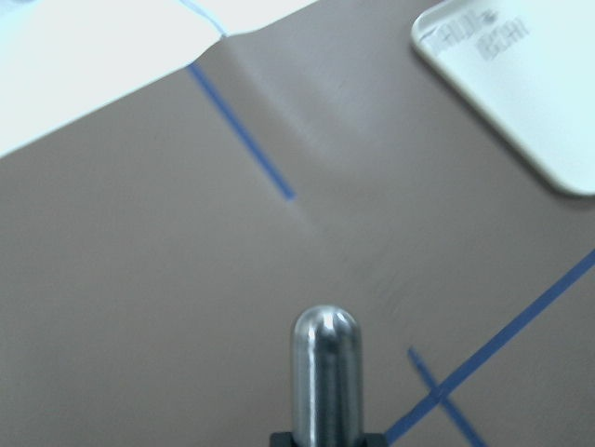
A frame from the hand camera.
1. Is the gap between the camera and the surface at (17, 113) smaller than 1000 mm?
Yep.
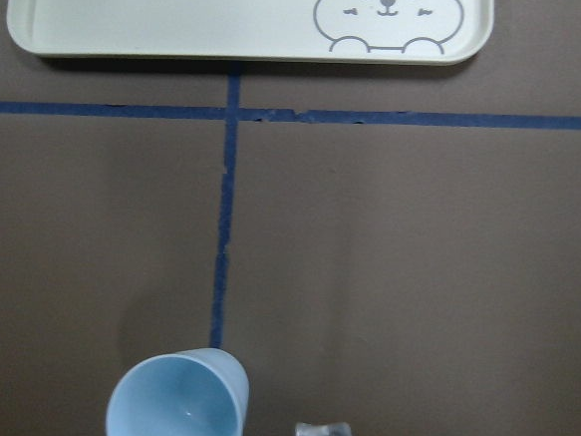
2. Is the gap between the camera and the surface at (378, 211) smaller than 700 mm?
Yep.
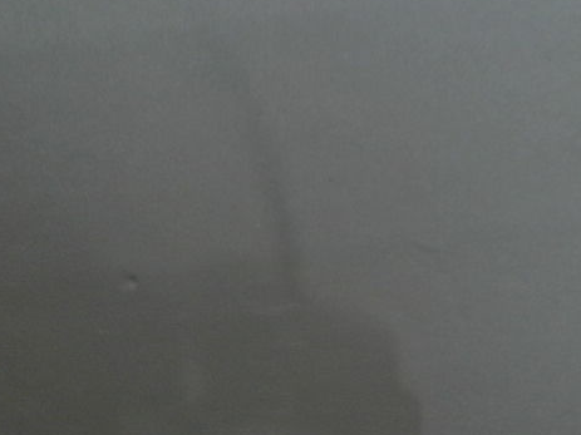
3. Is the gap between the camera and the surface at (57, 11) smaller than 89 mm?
Nope.
